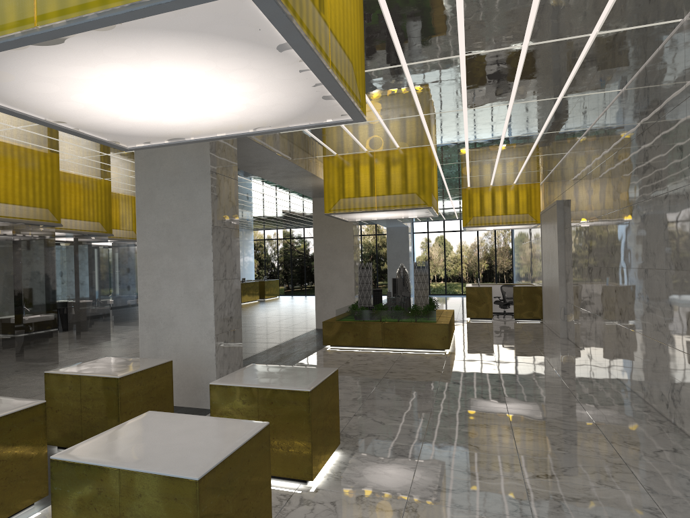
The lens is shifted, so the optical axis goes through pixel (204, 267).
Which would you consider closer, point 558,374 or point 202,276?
point 202,276

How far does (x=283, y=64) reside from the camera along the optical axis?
14.6 ft

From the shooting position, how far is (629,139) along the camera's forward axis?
1097 centimetres

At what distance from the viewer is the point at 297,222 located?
43.4 metres

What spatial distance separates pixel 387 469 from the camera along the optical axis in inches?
286

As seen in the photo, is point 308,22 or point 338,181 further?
point 338,181

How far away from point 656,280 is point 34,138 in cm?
1310

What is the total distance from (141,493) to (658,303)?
31.7ft

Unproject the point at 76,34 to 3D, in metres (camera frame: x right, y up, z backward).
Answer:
(-0.85, 1.54, -3.80)

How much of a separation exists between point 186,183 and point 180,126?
442 cm

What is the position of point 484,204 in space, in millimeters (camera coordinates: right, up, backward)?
(12387, 2819, -25460)

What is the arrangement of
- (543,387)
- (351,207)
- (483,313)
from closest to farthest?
(543,387) < (351,207) < (483,313)

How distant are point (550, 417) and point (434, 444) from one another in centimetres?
270

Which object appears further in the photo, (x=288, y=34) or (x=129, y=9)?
(x=288, y=34)

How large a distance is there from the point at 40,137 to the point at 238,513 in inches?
460

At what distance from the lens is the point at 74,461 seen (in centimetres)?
437

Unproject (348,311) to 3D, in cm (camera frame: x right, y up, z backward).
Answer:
(447, -138, -1796)

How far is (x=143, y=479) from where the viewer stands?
162 inches

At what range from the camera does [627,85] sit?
36.1 ft

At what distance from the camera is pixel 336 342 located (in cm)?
1779

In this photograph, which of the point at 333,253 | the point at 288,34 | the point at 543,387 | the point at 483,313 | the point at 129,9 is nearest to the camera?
the point at 129,9

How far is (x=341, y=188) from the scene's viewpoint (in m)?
17.3

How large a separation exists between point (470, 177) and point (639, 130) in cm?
1258
